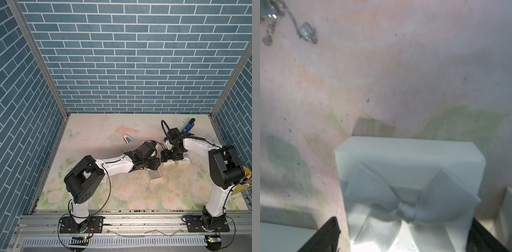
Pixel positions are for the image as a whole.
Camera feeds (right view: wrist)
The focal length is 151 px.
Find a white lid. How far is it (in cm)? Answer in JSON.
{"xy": [409, 173], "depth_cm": 7.4}
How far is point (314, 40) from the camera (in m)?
0.085
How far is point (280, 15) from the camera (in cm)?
8.4
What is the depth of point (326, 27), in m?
0.082
